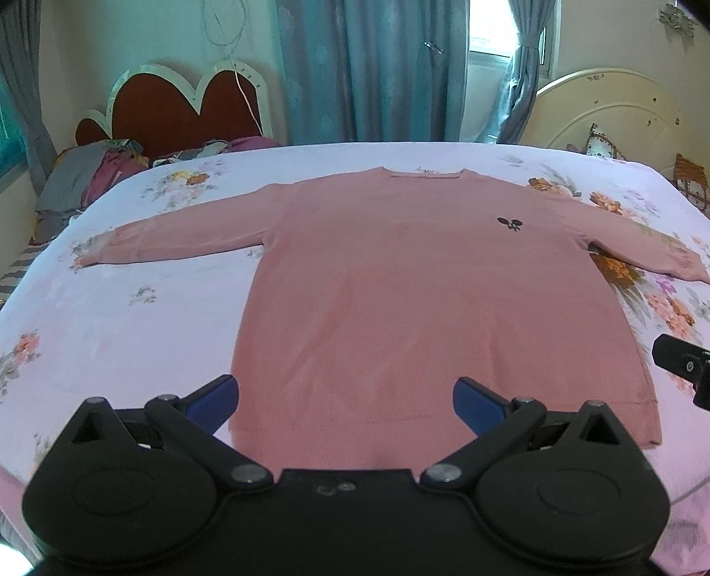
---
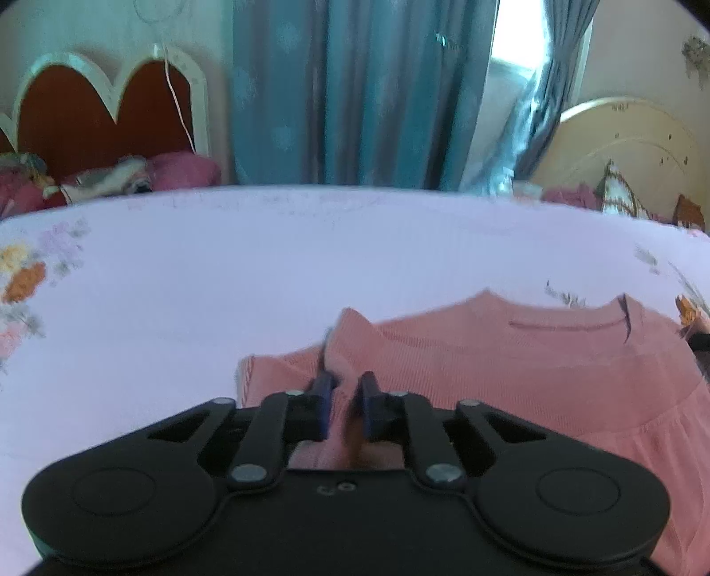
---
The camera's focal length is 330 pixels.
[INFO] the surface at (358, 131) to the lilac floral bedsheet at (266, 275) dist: 988 millimetres
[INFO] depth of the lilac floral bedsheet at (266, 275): 234 millimetres
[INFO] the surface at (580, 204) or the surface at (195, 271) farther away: the surface at (580, 204)
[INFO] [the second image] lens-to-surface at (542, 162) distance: 1117 millimetres
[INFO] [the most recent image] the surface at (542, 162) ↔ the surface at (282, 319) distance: 1379 millimetres
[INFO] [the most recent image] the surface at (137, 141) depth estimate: 945 millimetres
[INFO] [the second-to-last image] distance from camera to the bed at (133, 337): 353 millimetres
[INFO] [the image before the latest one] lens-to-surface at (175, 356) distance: 333 millimetres
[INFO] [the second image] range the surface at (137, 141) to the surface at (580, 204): 1848 millimetres
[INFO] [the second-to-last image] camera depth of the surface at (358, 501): 53 millimetres
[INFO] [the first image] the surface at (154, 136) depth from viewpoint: 1464 millimetres
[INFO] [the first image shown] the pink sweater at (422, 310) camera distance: 358 millimetres
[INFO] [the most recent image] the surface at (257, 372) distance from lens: 152 millimetres
